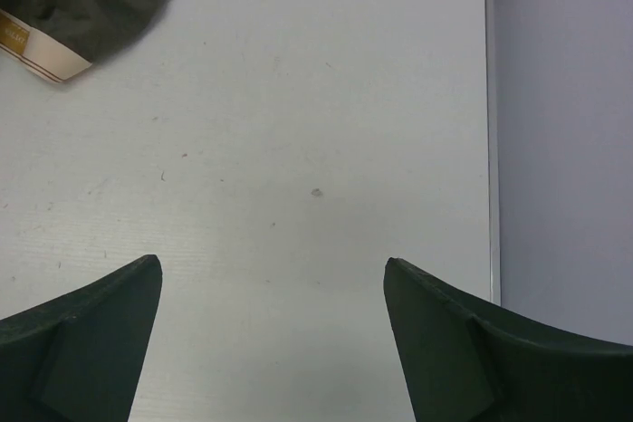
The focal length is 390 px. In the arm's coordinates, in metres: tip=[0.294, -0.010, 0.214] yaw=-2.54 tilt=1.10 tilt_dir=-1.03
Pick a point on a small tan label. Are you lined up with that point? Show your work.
Small tan label: pixel (6, 32)
Spot straight below the gripper: (247, 288)
Error right in the image ≈ -0.231 m
Error up in the image ≈ 0.236 m
Image right, in the arm's axes = (cos(yaw), sin(yaw)) = (cos(-2.54), sin(-2.54)) = (-0.824, -0.566)
Image up, in the arm's axes = (-sin(yaw), cos(yaw)) = (0.566, -0.824)
Move = error right × image right + error up × image up = -0.231 × (-0.824, -0.566) + 0.236 × (0.566, -0.824) = (0.324, -0.064) m
Target = tip + move = (0.294, -0.010) + (0.324, -0.064) = (0.618, -0.074) m
Length of the move = √(0.324² + (-0.064)²) = 0.330 m
Lined up (within 0.02 m)? 0.330 ≥ 0.02, so no
